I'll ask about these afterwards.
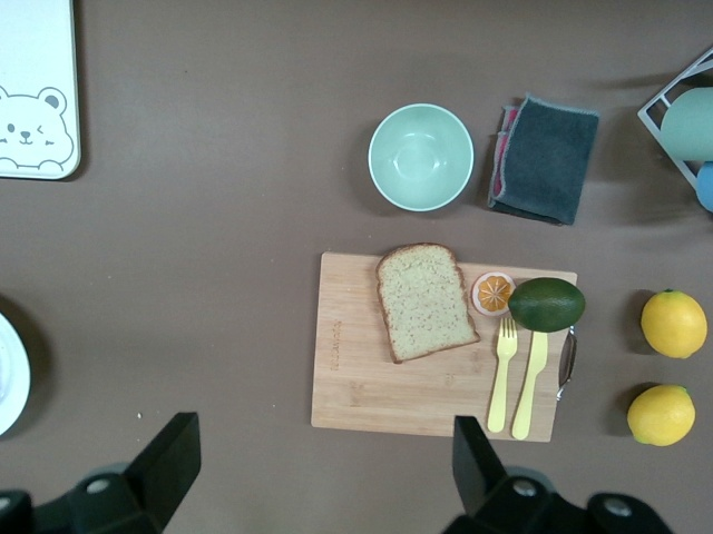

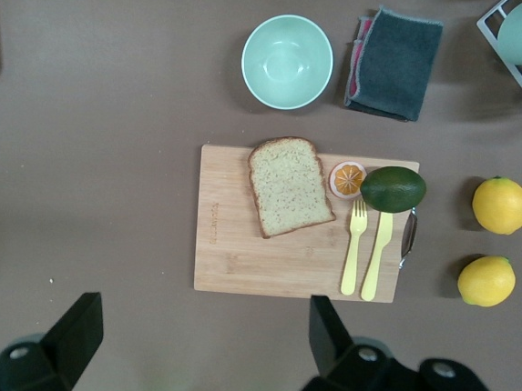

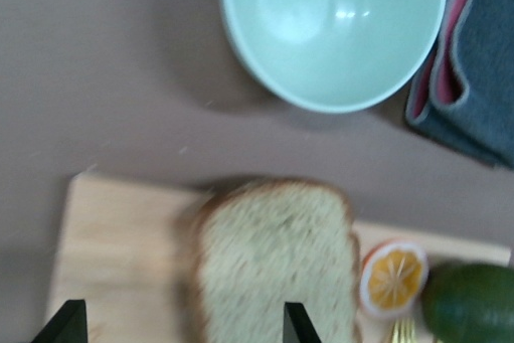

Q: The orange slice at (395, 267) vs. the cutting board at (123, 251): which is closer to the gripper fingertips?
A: the cutting board
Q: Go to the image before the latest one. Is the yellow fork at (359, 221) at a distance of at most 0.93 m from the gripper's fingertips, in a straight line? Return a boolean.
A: true
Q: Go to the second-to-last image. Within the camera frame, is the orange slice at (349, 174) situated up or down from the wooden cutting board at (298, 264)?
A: up
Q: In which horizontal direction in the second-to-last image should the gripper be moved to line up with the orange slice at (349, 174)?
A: right
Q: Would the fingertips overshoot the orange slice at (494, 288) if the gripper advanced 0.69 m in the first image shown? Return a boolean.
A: true
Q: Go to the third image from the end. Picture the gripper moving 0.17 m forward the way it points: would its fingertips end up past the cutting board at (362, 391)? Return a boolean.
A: false
